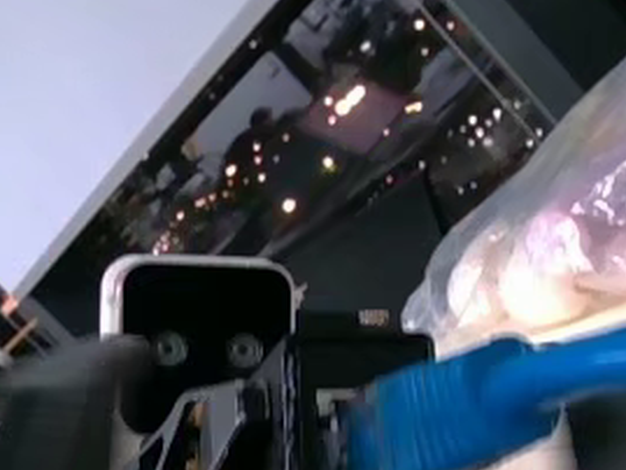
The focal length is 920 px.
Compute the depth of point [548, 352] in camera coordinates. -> It's 8.0 cm away.
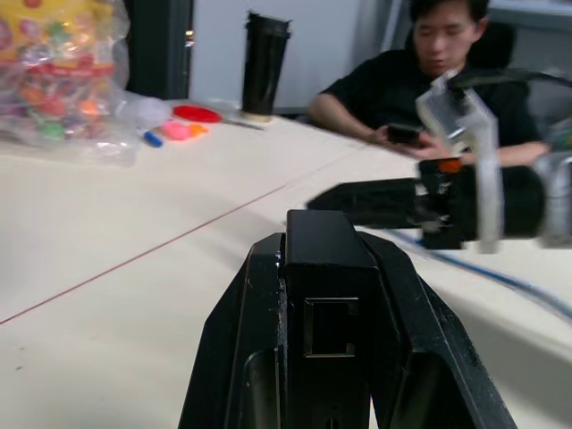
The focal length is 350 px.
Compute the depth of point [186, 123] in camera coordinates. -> It's 55.5 cm away.
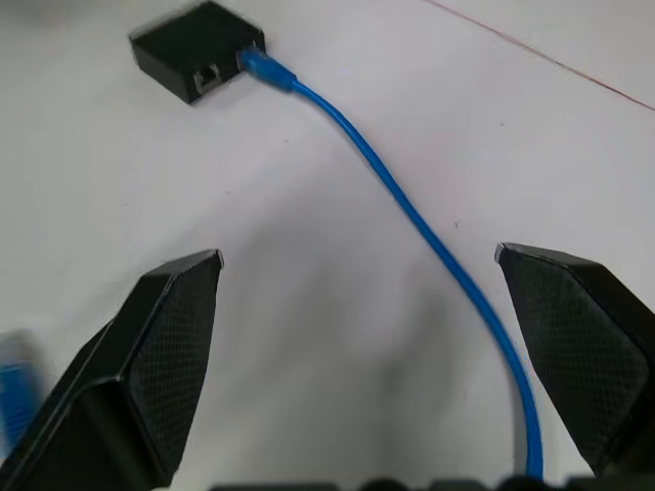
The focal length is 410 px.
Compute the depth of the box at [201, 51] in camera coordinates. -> It's 20.5 cm away.
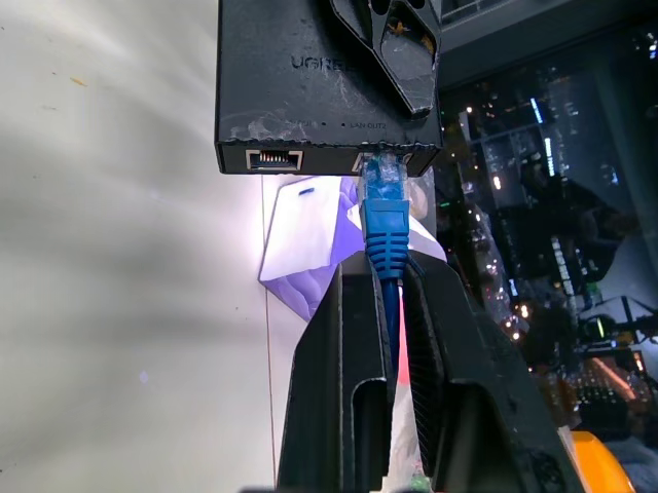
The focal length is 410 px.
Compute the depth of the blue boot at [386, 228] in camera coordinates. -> It's 9.4 cm away.
